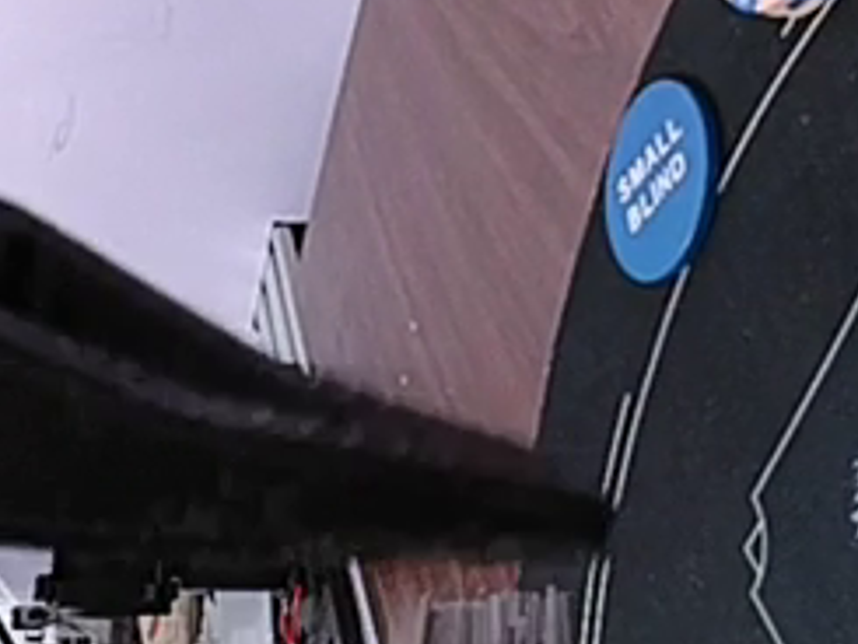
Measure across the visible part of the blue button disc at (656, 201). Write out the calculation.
True size ~ 4.9 cm
Edges: (640, 285), (681, 83)
Size in the image = sqrt((681 - 640)**2 + (285 - 83)**2) = 206 px
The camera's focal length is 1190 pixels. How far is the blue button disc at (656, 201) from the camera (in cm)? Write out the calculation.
Depth = focal length * true size / size in the image = 1190 * 4.9 / 206 = 28.3 cm
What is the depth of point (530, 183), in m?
0.364
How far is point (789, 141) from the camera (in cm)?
23.4
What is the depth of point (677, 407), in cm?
27.1
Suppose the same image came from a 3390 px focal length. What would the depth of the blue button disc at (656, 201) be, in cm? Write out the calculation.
Depth = focal length * true size / size in the image = 3390 * 4.9 / 206 = 80.6 cm
